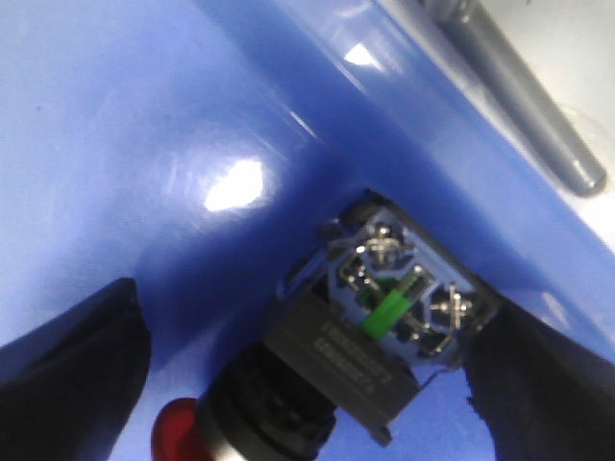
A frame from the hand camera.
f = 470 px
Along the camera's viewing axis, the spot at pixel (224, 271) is 12 cm out.
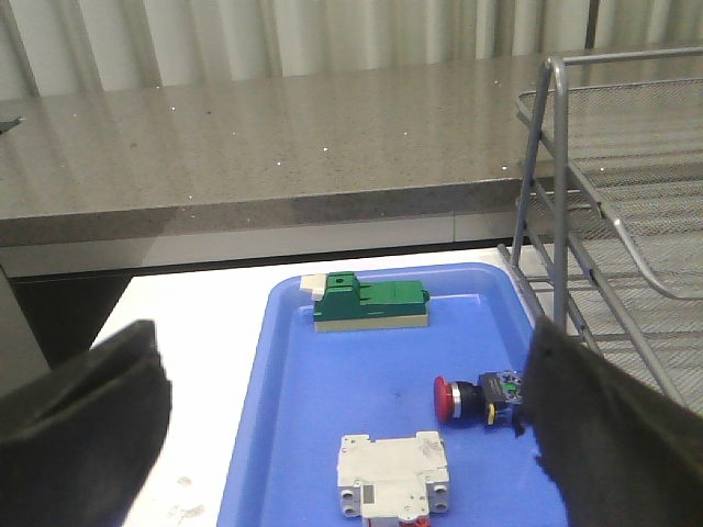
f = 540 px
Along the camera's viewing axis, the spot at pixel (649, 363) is 34 cm out.
